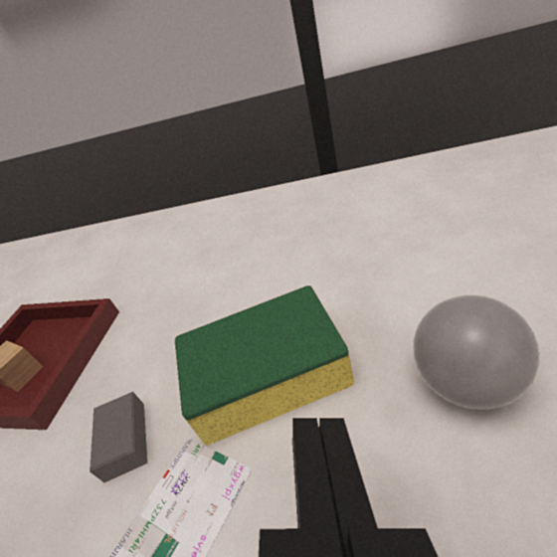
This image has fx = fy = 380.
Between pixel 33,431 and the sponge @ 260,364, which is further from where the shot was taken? pixel 33,431
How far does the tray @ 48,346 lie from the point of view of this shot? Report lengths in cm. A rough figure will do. 37 cm
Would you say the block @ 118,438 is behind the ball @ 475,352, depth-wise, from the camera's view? yep
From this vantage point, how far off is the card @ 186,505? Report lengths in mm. 231 mm
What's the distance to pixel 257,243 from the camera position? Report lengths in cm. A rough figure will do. 43 cm
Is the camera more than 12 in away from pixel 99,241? yep
